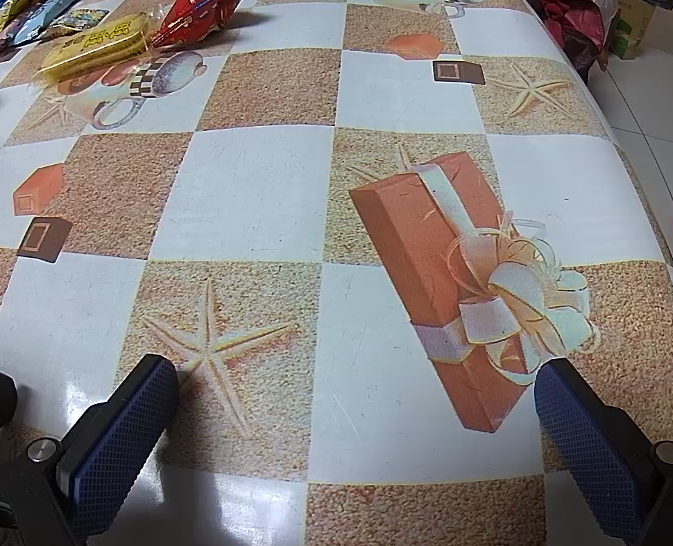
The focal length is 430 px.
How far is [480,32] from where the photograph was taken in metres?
0.210

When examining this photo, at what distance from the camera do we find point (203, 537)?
0.302ft

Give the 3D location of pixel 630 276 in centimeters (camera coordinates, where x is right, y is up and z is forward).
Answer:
(10.2, -0.3, 12.4)

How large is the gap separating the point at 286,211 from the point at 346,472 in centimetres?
8.7

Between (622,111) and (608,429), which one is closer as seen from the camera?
(608,429)

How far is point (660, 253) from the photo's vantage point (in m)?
0.127

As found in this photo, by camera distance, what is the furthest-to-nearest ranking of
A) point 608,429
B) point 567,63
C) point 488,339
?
point 567,63 > point 488,339 > point 608,429

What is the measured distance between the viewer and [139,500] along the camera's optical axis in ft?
0.317

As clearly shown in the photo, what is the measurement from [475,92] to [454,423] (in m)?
0.148

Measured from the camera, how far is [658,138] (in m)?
0.971

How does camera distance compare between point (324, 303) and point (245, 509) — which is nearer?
point (245, 509)

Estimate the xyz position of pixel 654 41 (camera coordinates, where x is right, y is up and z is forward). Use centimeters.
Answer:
(144.5, 102.4, 132.9)

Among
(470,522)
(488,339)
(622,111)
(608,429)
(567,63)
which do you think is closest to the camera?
(608,429)

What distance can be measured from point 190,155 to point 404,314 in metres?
0.107

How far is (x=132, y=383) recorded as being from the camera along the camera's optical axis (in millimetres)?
92

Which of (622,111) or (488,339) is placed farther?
(622,111)

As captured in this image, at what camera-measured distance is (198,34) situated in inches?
8.13

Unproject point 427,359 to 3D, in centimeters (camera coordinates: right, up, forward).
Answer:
(2.5, -2.4, 11.7)

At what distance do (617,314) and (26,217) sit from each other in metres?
0.230

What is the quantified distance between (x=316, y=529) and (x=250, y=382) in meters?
0.044

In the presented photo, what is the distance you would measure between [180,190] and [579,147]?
0.166m

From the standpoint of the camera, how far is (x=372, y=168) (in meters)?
0.155

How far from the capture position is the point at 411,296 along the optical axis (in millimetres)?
127
